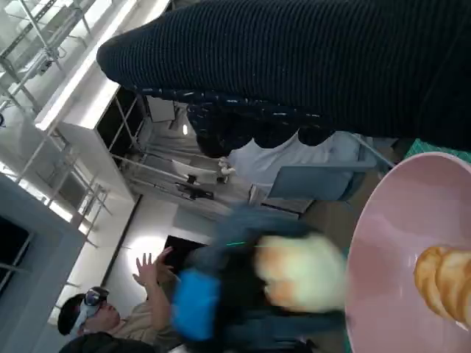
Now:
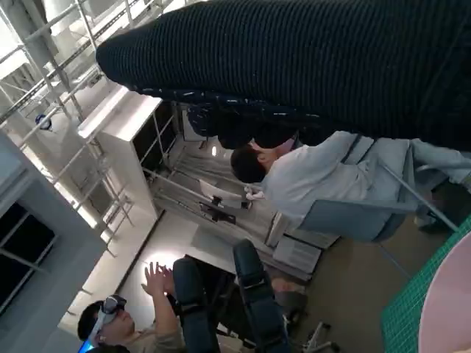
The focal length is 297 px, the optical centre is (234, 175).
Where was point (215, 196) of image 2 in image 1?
[190, 175]
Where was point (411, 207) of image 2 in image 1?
[370, 164]
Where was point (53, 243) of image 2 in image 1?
[29, 242]
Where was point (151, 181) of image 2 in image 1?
[124, 167]
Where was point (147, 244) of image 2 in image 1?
[128, 230]
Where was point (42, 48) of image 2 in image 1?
out of view
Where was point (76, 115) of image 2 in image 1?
[30, 107]
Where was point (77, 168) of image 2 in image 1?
[42, 163]
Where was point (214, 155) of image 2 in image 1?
[185, 134]
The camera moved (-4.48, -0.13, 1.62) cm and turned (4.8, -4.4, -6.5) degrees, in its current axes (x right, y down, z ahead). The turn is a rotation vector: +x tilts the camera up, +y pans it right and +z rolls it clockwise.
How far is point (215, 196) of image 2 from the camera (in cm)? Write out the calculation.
In image 1: (190, 175)
Lens distortion: small
Without the rotation = (190, 175) rotated by (-4.8, 4.4, 6.5) degrees = (212, 196)
Shift in x = 212 - 215 = -3 px, too small to triangulate
Depth: about 363.5 cm
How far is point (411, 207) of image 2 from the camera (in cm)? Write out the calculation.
In image 1: (370, 164)
Lens distortion: small
Without the rotation = (370, 164) rotated by (-4.8, 4.4, 6.5) degrees = (398, 206)
Shift in x = 398 - 411 = -13 px
Pixels from centre = 398 - 234 = 164 px
Depth = (focal length * move right - pixels from centre * move ahead) / shift = (297 * (-4.48) - 164 * 1.62) / (-13) = (-1330.56 - 265.68) / (-13) = -1596.24 / (-13) = 122.8 cm
